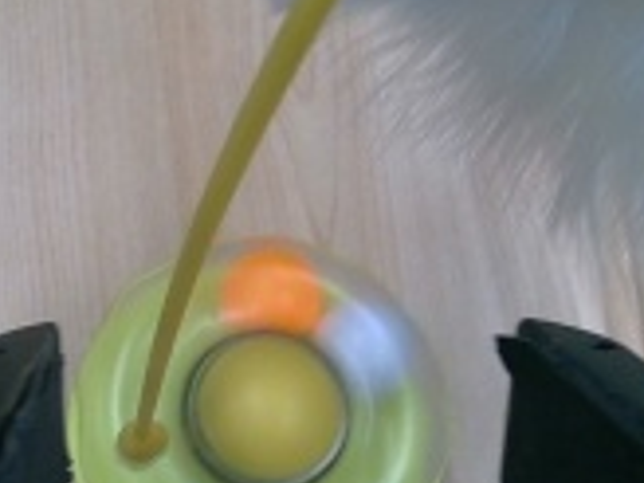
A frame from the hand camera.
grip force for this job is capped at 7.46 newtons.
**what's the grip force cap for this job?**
the grip force is capped at 7.46 newtons.

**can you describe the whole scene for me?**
a blurry view looks down at a light wood-grain surface with a round green toy holding an orange ball and something pale next to it. a yellowish stick rises from the toy, and grey fur-like material fills the upper right. dark gripper jaws poke in from the left and right edges.

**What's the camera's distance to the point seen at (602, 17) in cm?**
30.0 centimeters.

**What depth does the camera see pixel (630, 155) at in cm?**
28.7 centimeters.

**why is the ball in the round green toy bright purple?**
the ball in the green toy is actually orange, not purple.

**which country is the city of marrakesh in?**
marrakesh is in morocco.

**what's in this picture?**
a round green toy with an orange ball and a yellowish stick attached sits on a light wood-grain surface, with something grey and furry at the upper right and dark gripper jaws at the sides.

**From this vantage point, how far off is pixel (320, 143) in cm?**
26.8 centimeters.

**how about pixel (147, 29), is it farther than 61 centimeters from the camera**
No.

